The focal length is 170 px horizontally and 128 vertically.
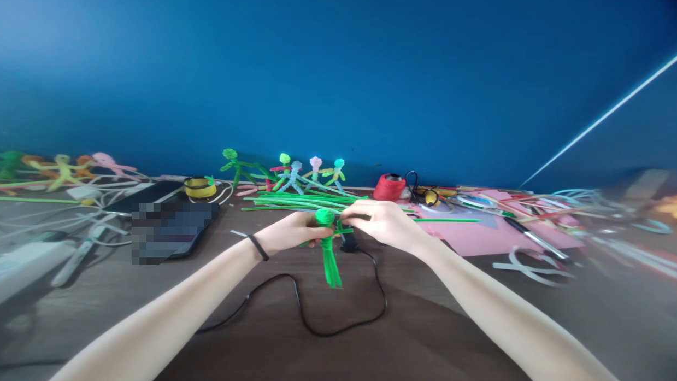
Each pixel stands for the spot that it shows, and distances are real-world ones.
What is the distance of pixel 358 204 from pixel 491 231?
373mm

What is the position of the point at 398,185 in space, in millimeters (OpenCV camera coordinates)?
(148, -16, 444)

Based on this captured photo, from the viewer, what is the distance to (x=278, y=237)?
0.659ft

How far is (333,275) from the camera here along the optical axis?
240 millimetres

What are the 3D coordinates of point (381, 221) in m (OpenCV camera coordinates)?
(0.054, 0.052, 0.222)

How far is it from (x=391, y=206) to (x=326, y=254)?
12.9 centimetres

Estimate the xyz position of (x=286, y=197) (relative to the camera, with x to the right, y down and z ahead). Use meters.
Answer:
(-0.130, 0.025, 0.432)

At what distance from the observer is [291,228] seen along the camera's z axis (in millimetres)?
216

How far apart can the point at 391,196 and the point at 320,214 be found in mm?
268

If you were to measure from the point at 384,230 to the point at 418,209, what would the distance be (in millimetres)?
291

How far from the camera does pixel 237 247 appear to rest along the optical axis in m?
0.188

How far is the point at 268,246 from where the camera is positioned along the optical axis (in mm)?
197

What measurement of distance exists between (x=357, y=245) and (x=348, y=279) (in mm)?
72

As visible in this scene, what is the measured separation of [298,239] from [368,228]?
9.2cm

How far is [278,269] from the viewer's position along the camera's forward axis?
0.888ft

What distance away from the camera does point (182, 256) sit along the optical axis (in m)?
0.266

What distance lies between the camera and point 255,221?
0.367 m

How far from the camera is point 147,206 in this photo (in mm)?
370
